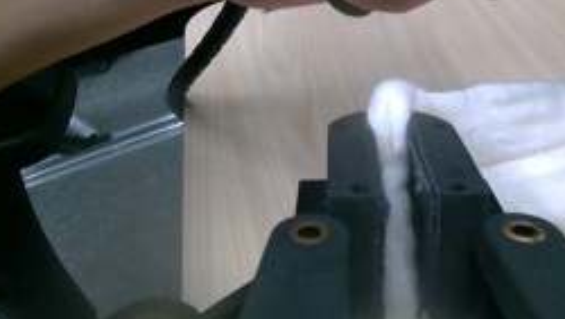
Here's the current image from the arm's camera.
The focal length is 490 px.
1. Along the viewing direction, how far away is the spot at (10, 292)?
The spot at (10, 292) sits about 0.388 m away.
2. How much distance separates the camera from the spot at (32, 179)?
Estimated at 1.407 m.
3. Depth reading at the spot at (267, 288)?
Estimated at 0.060 m.
